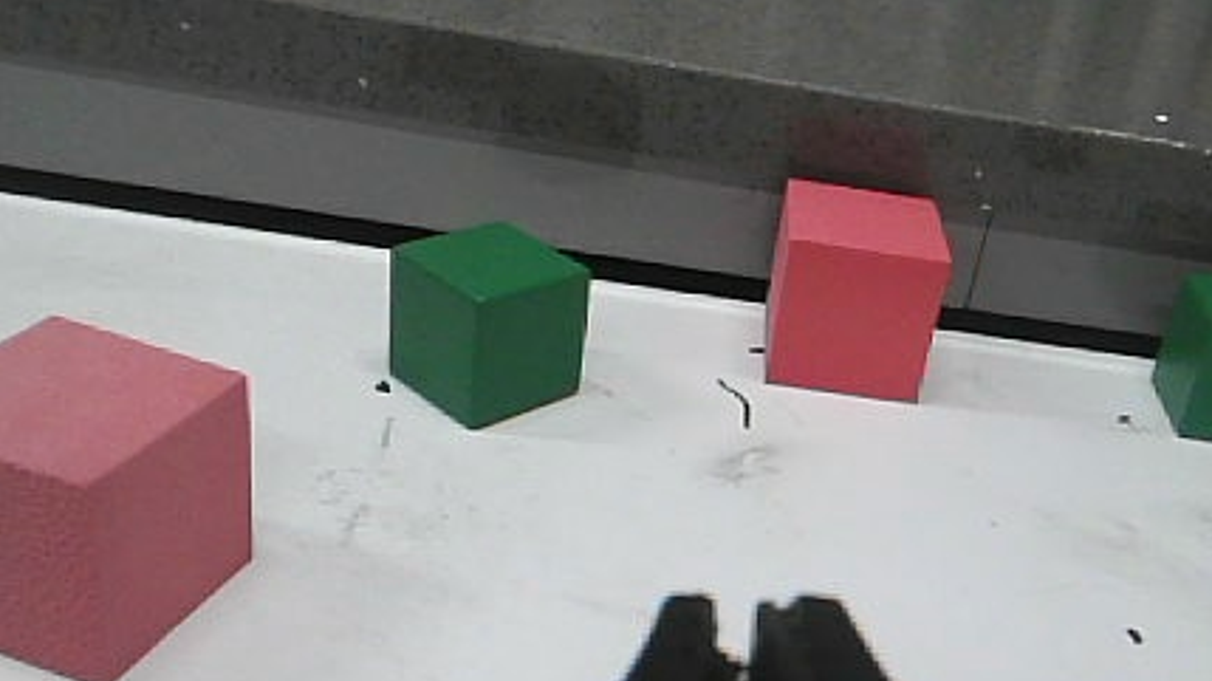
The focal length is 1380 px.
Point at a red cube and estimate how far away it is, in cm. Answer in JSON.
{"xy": [66, 473], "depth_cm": 31.1}
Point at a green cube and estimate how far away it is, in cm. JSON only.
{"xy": [487, 303], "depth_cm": 44.1}
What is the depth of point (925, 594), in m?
0.423
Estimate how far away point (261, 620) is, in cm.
36.6
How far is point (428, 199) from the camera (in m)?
0.570
